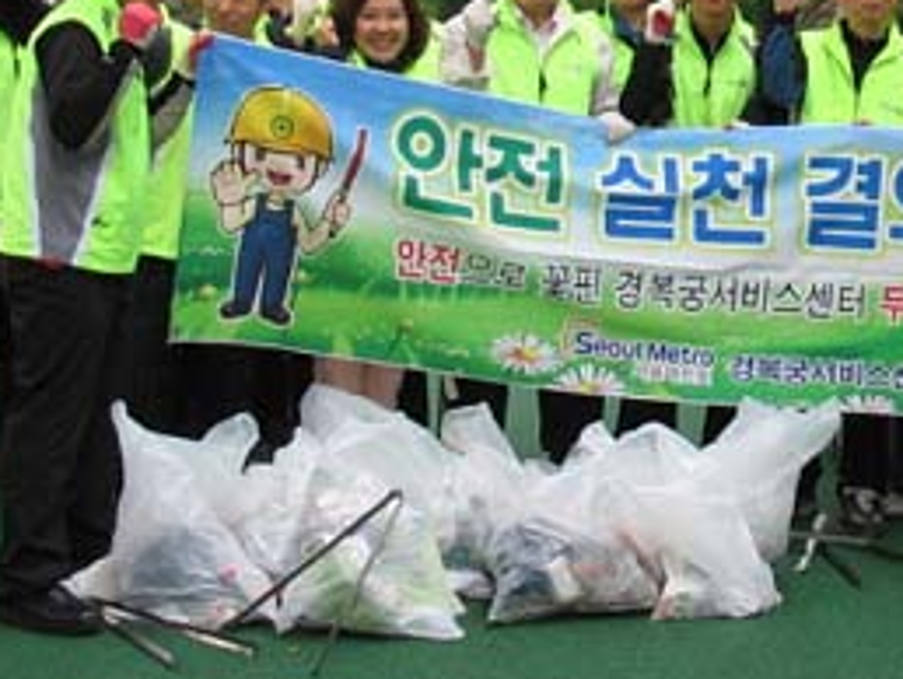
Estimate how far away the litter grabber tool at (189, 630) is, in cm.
462.7
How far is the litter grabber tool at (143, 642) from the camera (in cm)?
453.5
